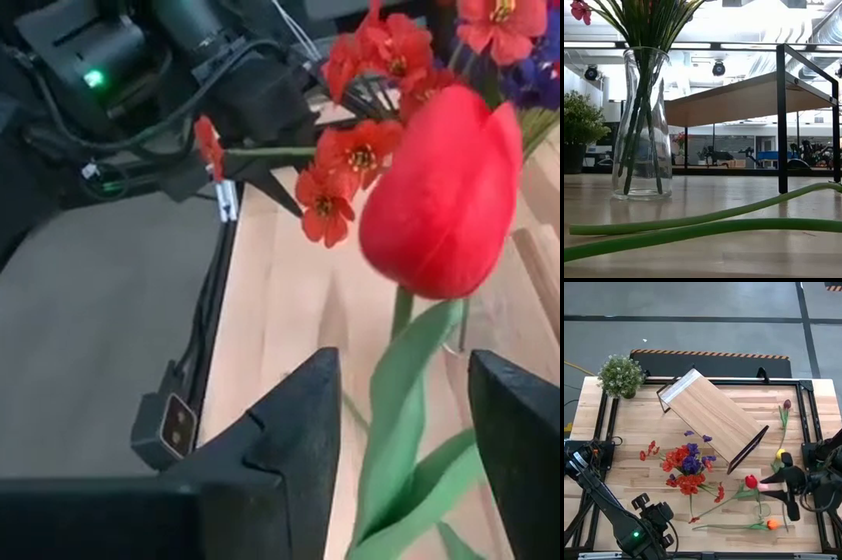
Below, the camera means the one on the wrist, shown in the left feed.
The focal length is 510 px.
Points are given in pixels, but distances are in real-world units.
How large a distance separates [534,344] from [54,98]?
40.3 centimetres

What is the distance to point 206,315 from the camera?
21.63 inches

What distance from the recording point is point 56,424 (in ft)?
5.25

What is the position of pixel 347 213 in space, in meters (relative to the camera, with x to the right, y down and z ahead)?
(0.030, -0.028, 0.215)

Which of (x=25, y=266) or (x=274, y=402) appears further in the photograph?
(x=25, y=266)

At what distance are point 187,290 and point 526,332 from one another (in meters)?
1.57

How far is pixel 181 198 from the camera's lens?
0.40 meters

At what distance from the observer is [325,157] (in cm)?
20.3

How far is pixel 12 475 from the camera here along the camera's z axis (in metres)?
1.51

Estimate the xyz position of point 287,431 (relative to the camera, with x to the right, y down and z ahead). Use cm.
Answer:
(0.1, 2.0, 6.8)

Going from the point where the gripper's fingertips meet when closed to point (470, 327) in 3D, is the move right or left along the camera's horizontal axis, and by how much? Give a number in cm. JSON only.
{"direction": "right", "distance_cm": 14.4}

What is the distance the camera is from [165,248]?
2119 mm

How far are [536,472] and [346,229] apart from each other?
15.8 cm

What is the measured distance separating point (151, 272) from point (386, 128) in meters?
1.90

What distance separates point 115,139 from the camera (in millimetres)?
381

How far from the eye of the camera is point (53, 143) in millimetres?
709

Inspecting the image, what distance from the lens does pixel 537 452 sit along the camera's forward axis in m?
0.07

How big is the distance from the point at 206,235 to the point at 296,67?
70.17 inches

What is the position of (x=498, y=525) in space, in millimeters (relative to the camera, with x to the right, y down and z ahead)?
(144, 163, 313)

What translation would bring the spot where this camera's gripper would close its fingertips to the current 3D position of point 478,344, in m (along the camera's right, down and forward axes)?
(0.144, 0.038, 0.312)

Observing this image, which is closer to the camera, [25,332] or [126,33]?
[126,33]

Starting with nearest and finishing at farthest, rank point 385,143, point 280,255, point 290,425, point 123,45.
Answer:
point 290,425 → point 385,143 → point 123,45 → point 280,255

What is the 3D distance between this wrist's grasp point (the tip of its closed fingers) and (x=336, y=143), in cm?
11.7

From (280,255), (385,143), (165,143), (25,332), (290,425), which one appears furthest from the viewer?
(25,332)

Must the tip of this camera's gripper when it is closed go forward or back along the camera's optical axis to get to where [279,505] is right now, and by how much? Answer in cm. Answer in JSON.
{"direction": "back", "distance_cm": 4.9}

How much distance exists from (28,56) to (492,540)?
439 millimetres

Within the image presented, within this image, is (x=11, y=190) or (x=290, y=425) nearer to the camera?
(x=290, y=425)
